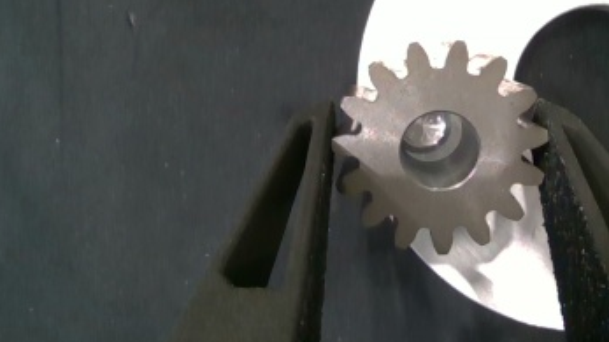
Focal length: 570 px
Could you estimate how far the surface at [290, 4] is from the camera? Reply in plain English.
The surface at [290, 4] lies at roughly 16.7 centimetres from the camera.

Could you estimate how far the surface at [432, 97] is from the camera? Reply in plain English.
The surface at [432, 97] lies at roughly 10.3 centimetres from the camera.

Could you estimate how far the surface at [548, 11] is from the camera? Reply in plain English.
The surface at [548, 11] lies at roughly 15.0 centimetres from the camera.

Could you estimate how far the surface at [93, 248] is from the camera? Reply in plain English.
The surface at [93, 248] lies at roughly 17.9 centimetres from the camera.

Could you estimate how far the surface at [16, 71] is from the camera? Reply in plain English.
The surface at [16, 71] lies at roughly 17.6 centimetres from the camera.

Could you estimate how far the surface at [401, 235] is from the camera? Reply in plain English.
The surface at [401, 235] lies at roughly 10.9 centimetres from the camera.

